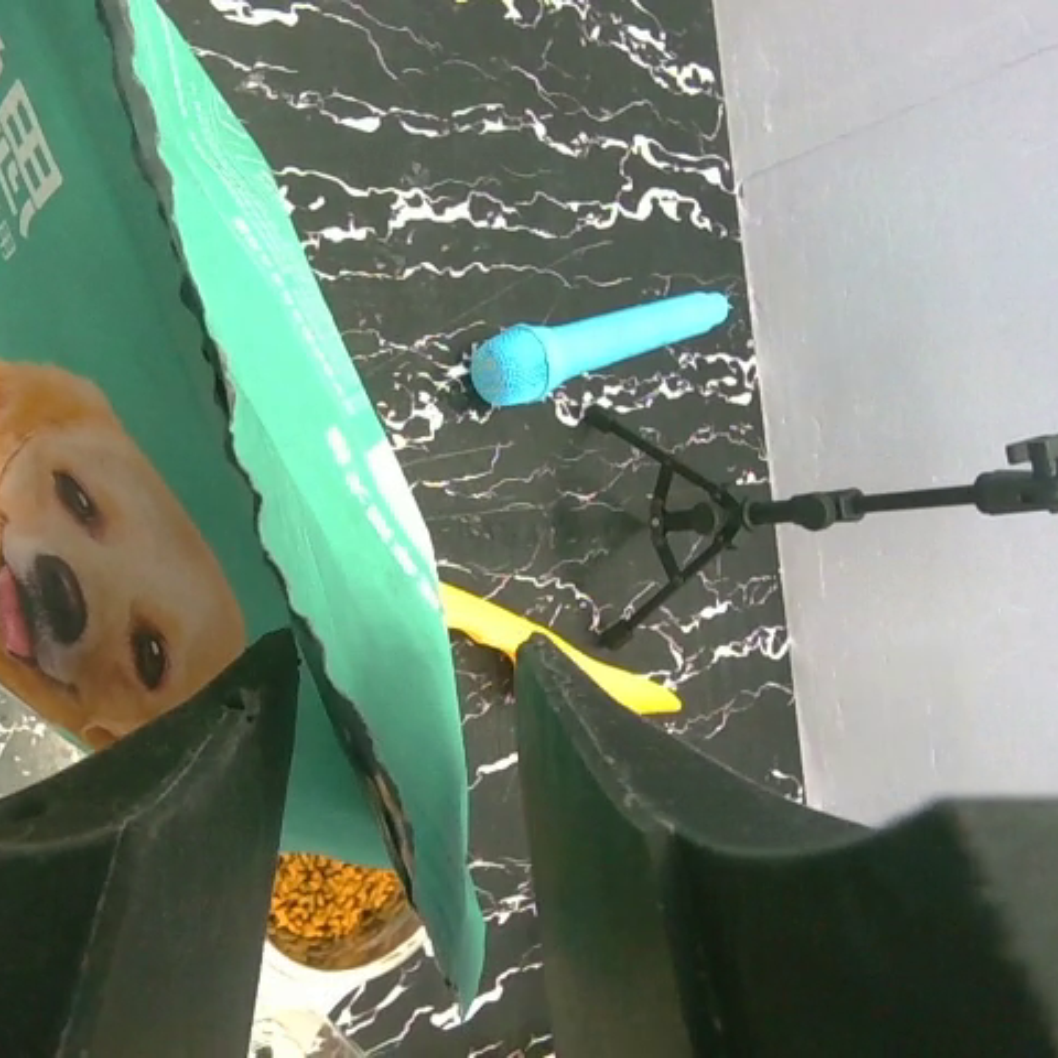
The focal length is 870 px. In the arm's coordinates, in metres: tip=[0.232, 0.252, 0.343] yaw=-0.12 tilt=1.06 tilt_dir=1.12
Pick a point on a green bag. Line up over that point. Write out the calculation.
Green bag: pixel (47, 314)
Going straight down, the gripper lands at: (76, 633)
Gap right in the image ≈ -0.056 m
Gap up in the image ≈ 0.061 m
Image right, in the arm's axes = (cos(yaw), sin(yaw)) = (cos(-0.12), sin(-0.12)) = (0.993, -0.120)
Image up, in the arm's axes = (-sin(yaw), cos(yaw)) = (0.120, 0.993)
Move = gap right × image right + gap up × image up = -0.056 × (0.993, -0.120) + 0.061 × (0.120, 0.993) = (-0.048, 0.067) m
New position = tip + move = (0.232, 0.252) + (-0.048, 0.067) = (0.184, 0.319) m
Length of the move = √((-0.048)² + 0.067²) = 0.082 m
Already lined up (within 0.02 m)? 0.082 ≥ 0.02, so no
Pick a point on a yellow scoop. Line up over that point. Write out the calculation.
Yellow scoop: pixel (472, 616)
Going straight down, the gripper lands at: (76, 633)
Gap right in the image ≈ 0.216 m
Gap up in the image ≈ 0.012 m
Image right, in the arm's axes = (cos(yaw), sin(yaw)) = (cos(-0.12), sin(-0.12)) = (0.993, -0.120)
Image up, in the arm's axes = (-sin(yaw), cos(yaw)) = (0.120, 0.993)
Move = gap right × image right + gap up × image up = 0.216 × (0.993, -0.120) + 0.012 × (0.120, 0.993) = (0.216, -0.014) m
New position = tip + move = (0.232, 0.252) + (0.216, -0.014) = (0.448, 0.238) m
Length of the move = √(0.216² + (-0.014)²) = 0.216 m
Already lined up (within 0.02 m)? 0.216 ≥ 0.02, so no
